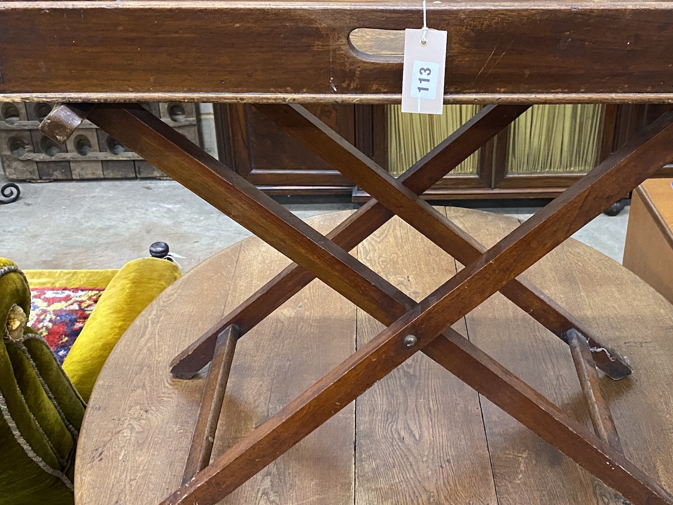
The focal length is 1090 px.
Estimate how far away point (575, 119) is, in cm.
263.1
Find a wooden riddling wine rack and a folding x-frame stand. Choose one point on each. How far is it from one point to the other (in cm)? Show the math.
Wooden riddling wine rack: pixel (80, 146), depth ≈ 292.4 cm
Folding x-frame stand: pixel (387, 300), depth ≈ 108.1 cm
Offset across the image ≈ 92.3 cm
Depth offset = 292.4 - 108.1 = 184.3 cm
Straight-line distance = sqrt(offset across the image^2 + depth offset^2) = sqrt(92.3^2 + 184.3^2) = 206.1 cm
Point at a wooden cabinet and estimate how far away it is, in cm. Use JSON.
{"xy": [505, 156], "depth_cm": 263.8}
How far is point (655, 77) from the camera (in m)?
0.96
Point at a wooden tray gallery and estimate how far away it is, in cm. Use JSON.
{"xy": [360, 17], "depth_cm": 93.9}
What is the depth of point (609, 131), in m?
2.58
